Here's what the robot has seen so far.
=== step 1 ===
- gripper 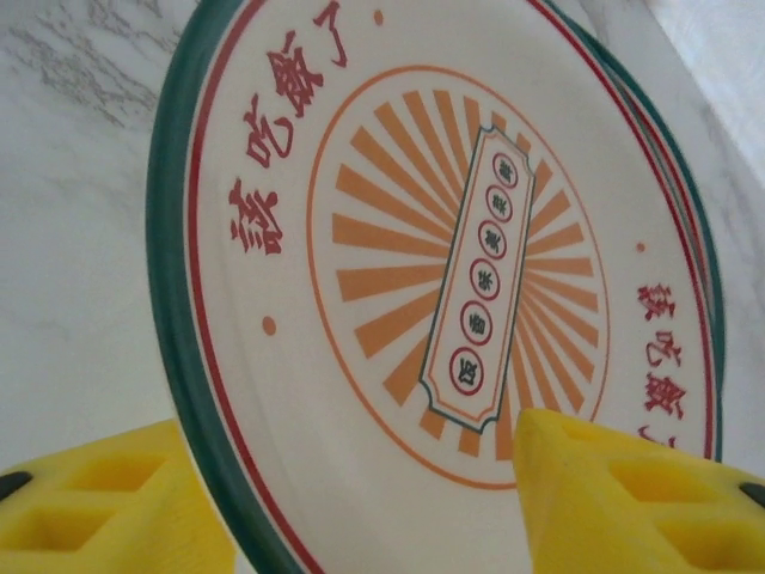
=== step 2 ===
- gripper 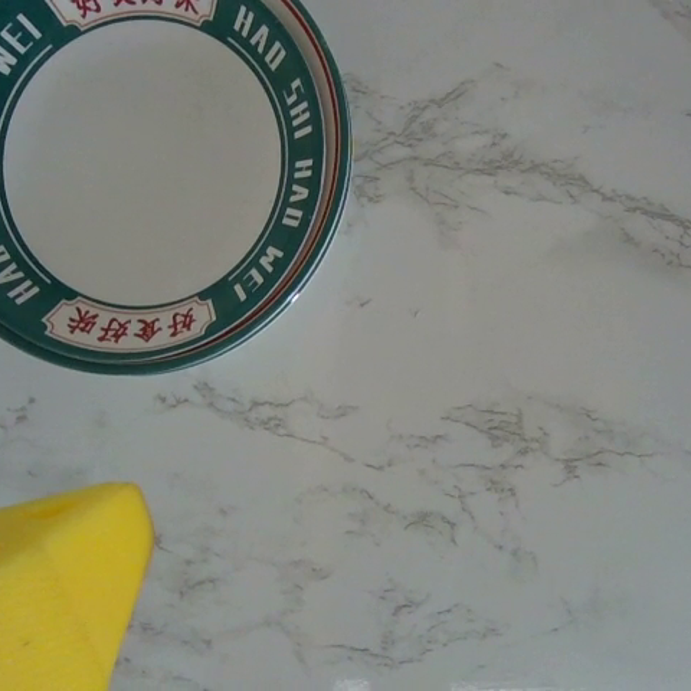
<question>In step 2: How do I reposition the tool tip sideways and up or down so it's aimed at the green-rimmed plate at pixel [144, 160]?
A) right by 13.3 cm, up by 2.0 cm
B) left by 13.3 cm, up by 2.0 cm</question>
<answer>B</answer>
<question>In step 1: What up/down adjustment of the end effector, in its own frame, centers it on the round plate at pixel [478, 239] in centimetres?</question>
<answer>up by 0.5 cm</answer>
